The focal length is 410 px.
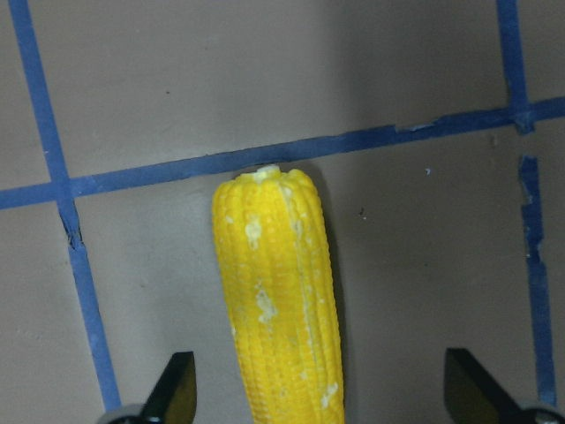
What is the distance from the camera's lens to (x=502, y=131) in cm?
20.4

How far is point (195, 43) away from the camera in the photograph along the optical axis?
0.20m

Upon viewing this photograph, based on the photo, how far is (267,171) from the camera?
0.585 feet

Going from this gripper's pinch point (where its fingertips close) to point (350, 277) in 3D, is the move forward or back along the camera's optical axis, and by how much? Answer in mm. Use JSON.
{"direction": "forward", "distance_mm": 56}

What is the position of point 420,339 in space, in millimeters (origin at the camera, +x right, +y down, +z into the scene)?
(73, 68, 220)

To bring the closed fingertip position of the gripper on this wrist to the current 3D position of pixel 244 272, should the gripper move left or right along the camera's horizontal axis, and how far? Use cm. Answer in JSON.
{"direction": "left", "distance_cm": 2.9}

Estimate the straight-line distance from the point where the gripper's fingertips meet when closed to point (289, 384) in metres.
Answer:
0.03

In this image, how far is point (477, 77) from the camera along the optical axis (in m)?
0.20

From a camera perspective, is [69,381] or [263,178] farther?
[69,381]

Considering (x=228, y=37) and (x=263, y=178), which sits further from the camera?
(x=228, y=37)

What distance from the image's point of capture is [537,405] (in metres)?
0.22

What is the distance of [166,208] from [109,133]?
47 millimetres

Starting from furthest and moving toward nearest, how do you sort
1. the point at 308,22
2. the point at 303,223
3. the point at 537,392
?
the point at 537,392 → the point at 308,22 → the point at 303,223

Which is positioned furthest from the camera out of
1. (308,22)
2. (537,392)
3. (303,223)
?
(537,392)

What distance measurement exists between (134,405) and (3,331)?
0.08m

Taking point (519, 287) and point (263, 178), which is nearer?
point (263, 178)

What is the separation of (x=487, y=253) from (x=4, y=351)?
26.7 centimetres

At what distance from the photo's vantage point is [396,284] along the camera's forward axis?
0.709 ft

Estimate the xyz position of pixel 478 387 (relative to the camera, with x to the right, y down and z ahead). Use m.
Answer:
(0.056, 0.050, 0.118)

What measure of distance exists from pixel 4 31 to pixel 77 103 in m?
0.05

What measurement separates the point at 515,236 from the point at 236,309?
14.7 centimetres

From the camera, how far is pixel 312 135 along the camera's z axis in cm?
20.6

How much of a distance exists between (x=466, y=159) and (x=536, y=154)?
0.114 ft

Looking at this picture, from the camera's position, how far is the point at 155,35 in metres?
0.20

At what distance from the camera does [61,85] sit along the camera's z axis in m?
0.21

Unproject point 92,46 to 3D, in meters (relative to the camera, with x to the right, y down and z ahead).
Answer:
(-0.096, -0.083, 0.203)

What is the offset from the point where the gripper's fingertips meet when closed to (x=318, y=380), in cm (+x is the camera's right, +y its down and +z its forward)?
(0.2, 1.6, 1.9)
